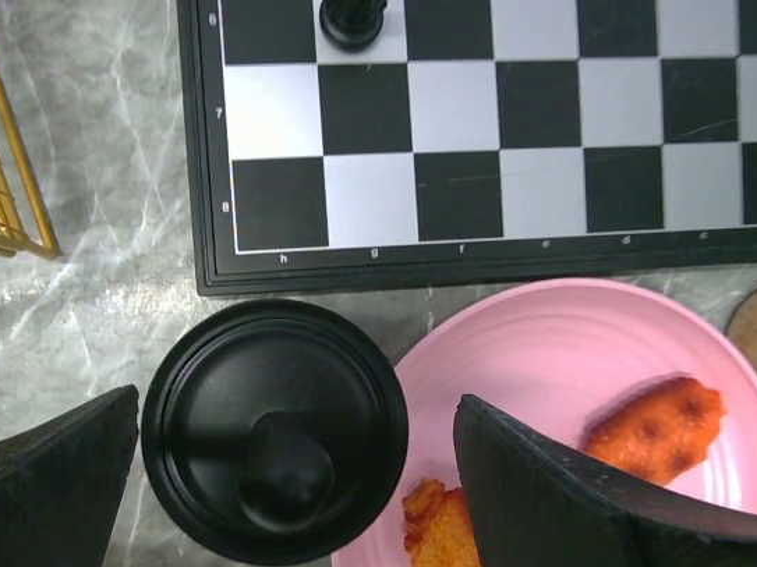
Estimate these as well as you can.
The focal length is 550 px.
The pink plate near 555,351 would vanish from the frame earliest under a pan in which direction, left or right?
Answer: left
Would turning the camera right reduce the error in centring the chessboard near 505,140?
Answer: yes
